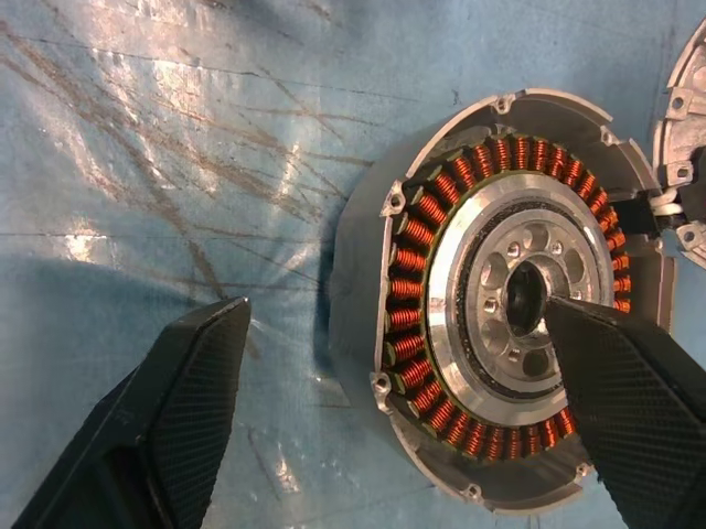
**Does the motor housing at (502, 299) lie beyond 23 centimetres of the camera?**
no

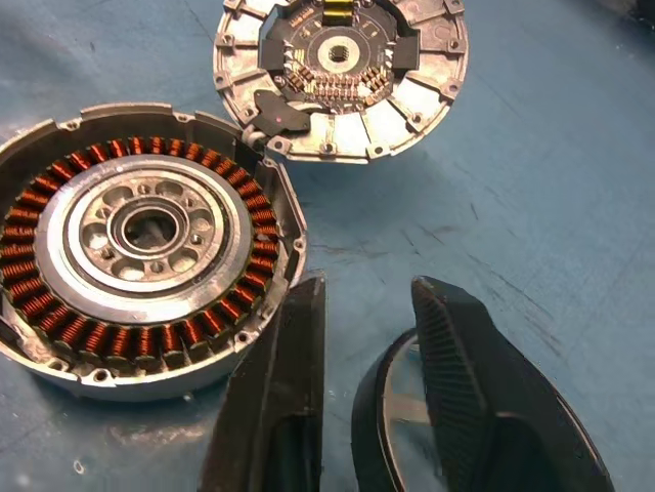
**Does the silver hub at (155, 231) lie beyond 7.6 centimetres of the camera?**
yes

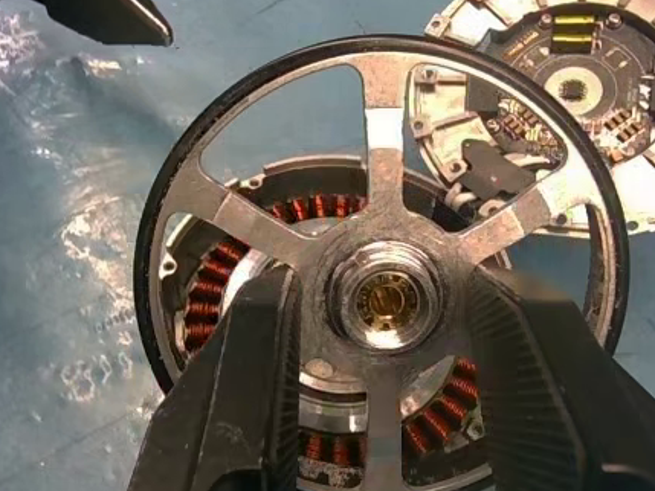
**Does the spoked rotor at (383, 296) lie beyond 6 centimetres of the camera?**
yes

